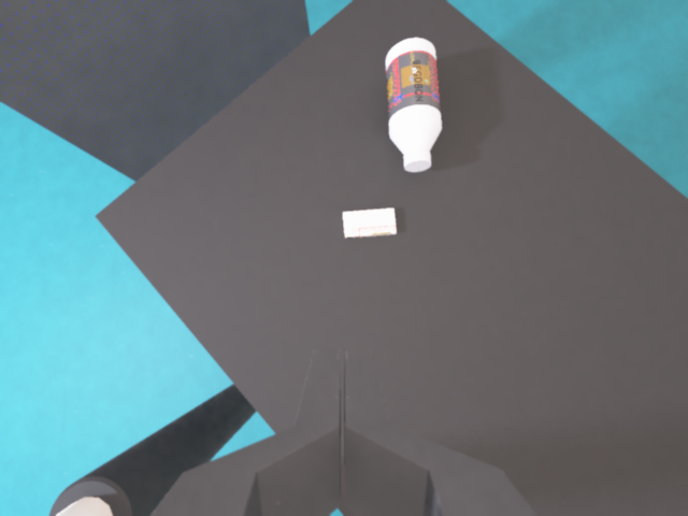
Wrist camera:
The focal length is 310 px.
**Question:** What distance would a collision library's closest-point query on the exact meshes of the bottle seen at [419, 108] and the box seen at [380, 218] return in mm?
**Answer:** 47

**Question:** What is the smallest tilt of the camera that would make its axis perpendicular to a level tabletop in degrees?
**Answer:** 10

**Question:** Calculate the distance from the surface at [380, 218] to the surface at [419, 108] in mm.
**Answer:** 128

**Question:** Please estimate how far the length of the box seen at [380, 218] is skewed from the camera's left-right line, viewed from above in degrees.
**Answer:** 4

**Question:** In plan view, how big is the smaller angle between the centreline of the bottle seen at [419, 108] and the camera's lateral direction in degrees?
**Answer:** 89

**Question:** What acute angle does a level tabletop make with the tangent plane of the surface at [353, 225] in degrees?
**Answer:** 0

